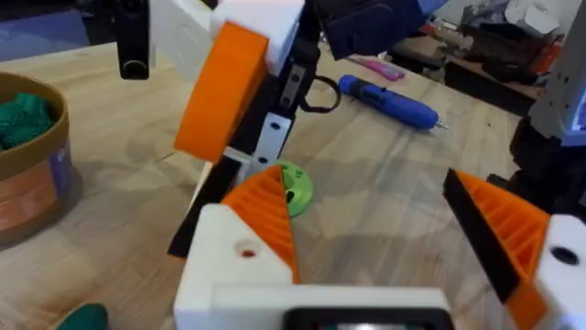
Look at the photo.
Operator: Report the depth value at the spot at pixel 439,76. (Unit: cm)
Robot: Maybe 148.4 centimeters.
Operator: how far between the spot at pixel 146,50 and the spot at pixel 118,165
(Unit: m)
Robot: My estimate is 0.151 meters.
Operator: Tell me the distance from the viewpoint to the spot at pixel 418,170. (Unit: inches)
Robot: Roughly 20.8 inches from the viewpoint.
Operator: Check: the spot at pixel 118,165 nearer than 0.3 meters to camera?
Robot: no
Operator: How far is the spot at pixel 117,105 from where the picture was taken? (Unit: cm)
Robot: Close to 47.4 centimeters.
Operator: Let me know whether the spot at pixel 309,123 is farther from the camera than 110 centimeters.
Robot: no
